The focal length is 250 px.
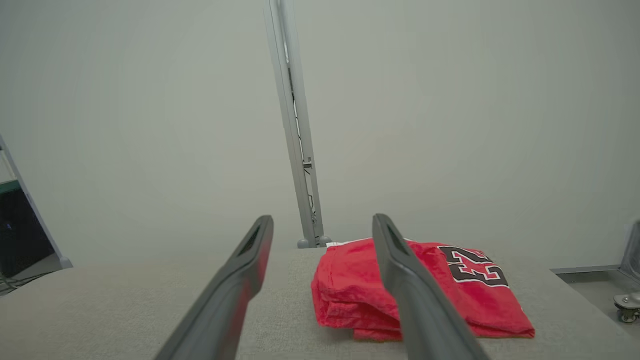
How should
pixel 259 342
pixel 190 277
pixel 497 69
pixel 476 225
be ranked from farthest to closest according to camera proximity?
pixel 476 225 > pixel 497 69 > pixel 190 277 > pixel 259 342

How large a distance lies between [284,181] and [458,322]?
0.700 meters

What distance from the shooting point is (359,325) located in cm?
26.1

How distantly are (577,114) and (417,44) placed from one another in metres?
0.456

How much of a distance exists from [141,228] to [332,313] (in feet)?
2.811

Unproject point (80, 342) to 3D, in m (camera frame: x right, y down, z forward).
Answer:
(-0.321, 0.220, 0.310)

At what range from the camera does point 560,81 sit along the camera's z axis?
0.590 m

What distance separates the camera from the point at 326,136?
707 millimetres

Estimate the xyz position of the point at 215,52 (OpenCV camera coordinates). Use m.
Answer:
(-0.279, -0.342, 0.654)

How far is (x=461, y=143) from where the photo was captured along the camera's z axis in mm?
670

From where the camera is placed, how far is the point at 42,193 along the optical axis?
0.825 metres

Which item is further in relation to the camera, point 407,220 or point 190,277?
point 407,220

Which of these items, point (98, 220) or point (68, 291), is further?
point (98, 220)

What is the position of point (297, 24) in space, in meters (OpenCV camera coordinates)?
(-0.055, -0.399, 0.626)

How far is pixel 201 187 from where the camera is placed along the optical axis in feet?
2.538

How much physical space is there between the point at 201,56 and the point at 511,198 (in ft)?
3.145

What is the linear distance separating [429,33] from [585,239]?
0.769m

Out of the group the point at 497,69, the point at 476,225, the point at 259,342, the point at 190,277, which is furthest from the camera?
the point at 476,225

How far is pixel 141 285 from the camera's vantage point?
431 mm

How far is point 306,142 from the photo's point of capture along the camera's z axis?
71.6cm

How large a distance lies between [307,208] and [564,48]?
78.3 cm

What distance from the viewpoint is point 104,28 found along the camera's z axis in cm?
64.8

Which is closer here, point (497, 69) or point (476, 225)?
point (497, 69)
